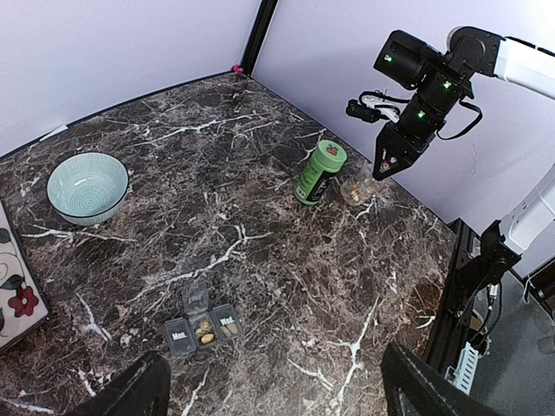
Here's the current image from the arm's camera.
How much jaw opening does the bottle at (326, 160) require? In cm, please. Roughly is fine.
4 centimetres.
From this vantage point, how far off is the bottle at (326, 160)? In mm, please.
435 millimetres.
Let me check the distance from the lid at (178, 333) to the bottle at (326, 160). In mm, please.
310 millimetres.
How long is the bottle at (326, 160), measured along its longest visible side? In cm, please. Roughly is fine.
11 centimetres.
